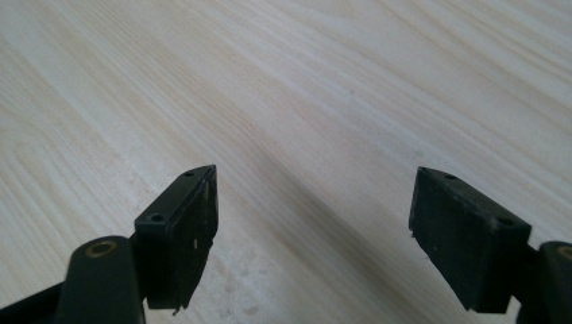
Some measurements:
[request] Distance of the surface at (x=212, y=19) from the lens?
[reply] Depth: 0.156 m.
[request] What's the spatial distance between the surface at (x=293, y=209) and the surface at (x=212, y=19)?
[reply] Somewhere around 0.109 m.
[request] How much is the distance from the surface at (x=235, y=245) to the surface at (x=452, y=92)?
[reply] roughly 0.121 m
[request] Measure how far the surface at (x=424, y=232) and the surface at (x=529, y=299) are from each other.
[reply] Around 0.030 m.
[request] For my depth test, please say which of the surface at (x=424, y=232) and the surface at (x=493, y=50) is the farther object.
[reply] The surface at (x=493, y=50) is the farther one.
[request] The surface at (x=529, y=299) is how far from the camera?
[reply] Close to 0.061 m.
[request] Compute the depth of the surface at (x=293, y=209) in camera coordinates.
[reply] 0.132 m.
